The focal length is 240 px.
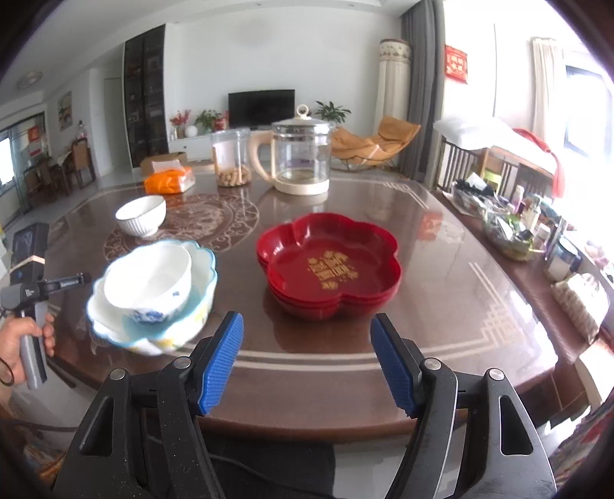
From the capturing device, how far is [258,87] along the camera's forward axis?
2.410 metres

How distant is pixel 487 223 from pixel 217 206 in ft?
2.440

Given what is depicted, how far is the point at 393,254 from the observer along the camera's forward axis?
0.285 meters

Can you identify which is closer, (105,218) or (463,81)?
(105,218)

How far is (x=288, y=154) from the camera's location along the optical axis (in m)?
0.537

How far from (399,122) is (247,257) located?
7.613 feet

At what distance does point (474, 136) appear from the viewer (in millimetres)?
1211

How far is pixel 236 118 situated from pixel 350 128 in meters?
1.478

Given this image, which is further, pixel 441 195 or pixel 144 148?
pixel 144 148

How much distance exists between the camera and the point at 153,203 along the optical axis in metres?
0.429

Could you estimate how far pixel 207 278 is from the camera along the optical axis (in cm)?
25.3

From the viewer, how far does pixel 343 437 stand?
0.523 ft

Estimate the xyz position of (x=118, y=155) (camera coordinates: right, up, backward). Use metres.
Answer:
(-3.435, 1.832, -3.110)

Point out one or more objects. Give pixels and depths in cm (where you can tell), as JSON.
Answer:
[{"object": "cluttered side table", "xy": [517, 230]}, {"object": "glass kettle", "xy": [301, 153]}, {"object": "white bowl", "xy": [147, 278]}, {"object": "ribbed bowl", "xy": [141, 214]}, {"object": "scalloped blue-rimmed bowl", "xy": [200, 303], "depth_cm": 20.9}, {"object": "orange tissue pack", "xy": [168, 180], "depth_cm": 58.1}]

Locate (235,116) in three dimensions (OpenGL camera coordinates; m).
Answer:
(-0.884, 1.770, -2.604)

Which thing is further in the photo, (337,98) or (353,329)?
(337,98)

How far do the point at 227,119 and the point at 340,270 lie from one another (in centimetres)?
307.6

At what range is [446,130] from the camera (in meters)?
1.460
